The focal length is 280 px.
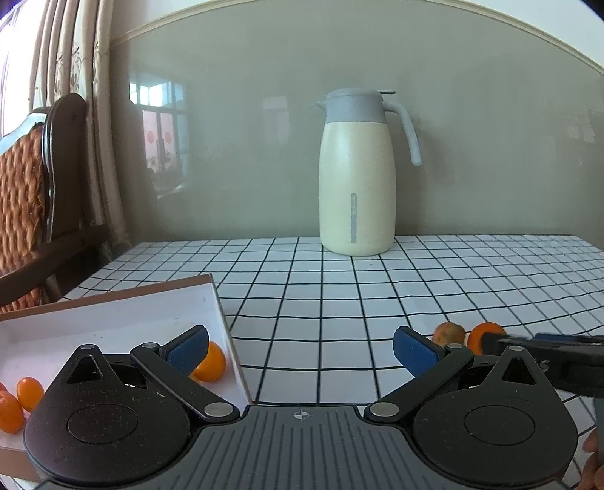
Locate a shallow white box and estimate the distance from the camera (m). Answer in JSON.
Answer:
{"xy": [114, 321], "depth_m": 0.271}

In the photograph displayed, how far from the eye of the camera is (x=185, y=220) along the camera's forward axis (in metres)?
0.599

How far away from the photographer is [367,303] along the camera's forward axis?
1.059ft

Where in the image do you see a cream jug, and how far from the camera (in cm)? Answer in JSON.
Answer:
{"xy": [357, 177], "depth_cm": 40.8}

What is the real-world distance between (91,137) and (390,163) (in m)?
0.665

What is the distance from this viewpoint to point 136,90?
0.492 m

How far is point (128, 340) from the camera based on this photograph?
255 millimetres

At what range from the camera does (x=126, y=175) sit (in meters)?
0.569

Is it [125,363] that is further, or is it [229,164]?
[229,164]

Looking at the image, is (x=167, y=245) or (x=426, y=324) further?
(x=167, y=245)

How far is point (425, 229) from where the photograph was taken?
1.839 ft

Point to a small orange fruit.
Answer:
(211, 362)

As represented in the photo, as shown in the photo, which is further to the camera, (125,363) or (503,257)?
(503,257)

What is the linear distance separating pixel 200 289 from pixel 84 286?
0.279m

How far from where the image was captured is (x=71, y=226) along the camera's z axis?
46.7cm

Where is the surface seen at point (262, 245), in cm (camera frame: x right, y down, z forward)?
(-7.4, -2.8, 52.6)

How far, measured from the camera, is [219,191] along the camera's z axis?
1.872 feet

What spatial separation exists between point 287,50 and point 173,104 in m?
0.272

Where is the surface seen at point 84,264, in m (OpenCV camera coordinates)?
(-0.486, 0.009, 0.491)

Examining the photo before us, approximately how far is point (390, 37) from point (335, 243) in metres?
0.450
